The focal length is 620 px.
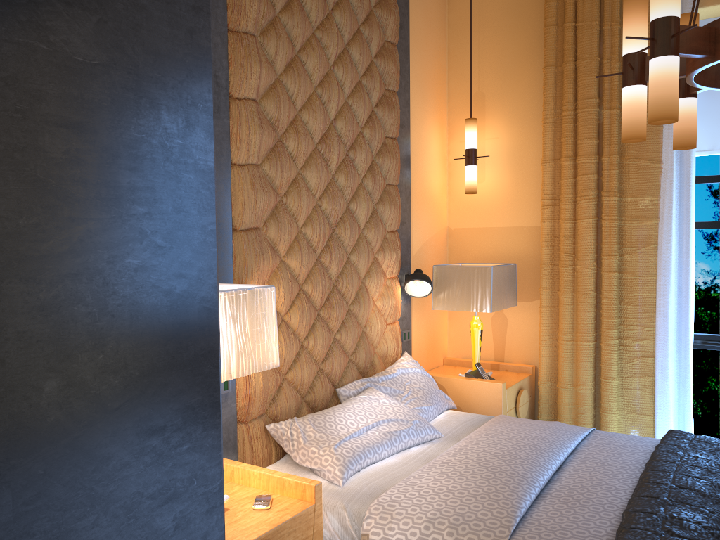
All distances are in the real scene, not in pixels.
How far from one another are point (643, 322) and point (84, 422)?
3802mm

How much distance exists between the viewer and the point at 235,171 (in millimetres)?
2779

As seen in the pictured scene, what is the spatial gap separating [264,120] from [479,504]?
1903 millimetres

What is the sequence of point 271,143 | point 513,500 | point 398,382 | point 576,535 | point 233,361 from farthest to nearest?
point 398,382 > point 271,143 > point 513,500 > point 576,535 > point 233,361

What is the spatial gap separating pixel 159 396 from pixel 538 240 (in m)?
3.85

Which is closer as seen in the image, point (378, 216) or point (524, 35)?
point (378, 216)

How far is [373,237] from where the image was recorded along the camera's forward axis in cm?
374

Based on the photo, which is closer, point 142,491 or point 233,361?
point 142,491

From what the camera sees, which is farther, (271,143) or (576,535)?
(271,143)

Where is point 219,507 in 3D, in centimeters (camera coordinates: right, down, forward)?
(-25, 40, 110)

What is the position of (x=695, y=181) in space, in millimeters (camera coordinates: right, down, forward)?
(2070, -626, 3852)

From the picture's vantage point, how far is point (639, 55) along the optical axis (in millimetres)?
2287

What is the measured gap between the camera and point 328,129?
3357mm

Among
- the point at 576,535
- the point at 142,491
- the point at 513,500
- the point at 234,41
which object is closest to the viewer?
the point at 142,491

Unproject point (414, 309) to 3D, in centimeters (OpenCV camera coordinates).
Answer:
(38, 18, 439)

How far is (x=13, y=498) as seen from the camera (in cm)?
80

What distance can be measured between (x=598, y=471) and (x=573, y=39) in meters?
2.78

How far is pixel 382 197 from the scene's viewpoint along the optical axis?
3848 mm

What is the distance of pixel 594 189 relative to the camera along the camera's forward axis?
4036 mm

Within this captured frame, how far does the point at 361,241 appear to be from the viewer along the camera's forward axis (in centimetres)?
364

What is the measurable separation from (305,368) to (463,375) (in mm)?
1458

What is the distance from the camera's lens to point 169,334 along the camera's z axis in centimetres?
100

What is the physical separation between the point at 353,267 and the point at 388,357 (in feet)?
2.30
